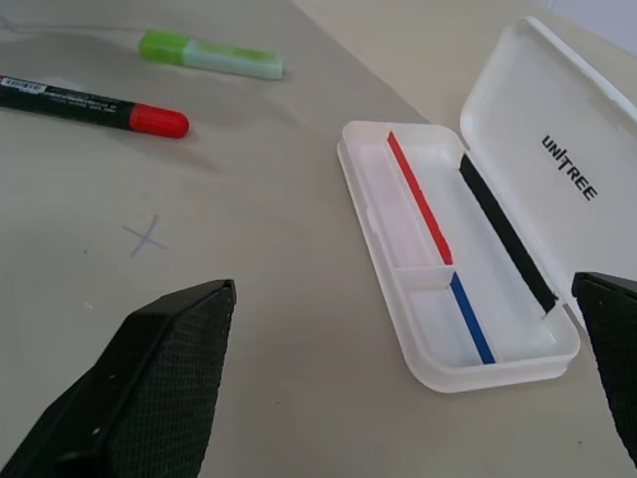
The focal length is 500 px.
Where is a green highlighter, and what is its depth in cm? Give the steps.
Location: (163, 46)
Edges: (140, 42), (282, 67)
Size in the image = √((282 − 140)² + (67 − 42)²) = 144 px
Real size ≈ 9.8 cm
Depth = focal length × real size ÷ size in the image = 500 × 9.8 ÷ 144 = 34.0 cm
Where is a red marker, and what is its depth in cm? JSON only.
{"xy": [5, 90], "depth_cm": 27.7}
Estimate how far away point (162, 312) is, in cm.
7.6
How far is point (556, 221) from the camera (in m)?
0.261
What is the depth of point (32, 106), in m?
0.281
